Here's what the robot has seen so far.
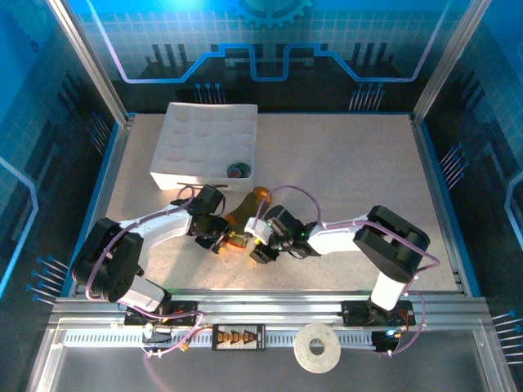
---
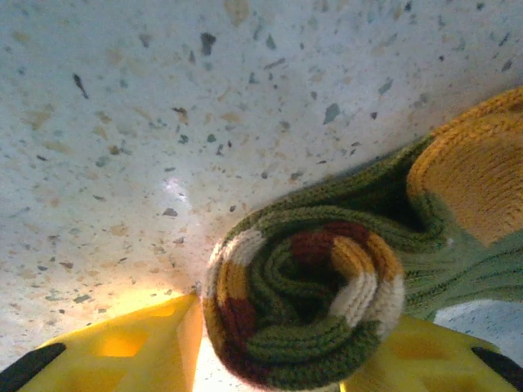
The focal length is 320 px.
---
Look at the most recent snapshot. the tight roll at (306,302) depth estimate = 0.075 metres
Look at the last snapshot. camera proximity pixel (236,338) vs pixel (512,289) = Pixel (236,338)
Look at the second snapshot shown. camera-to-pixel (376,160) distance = 0.075 metres
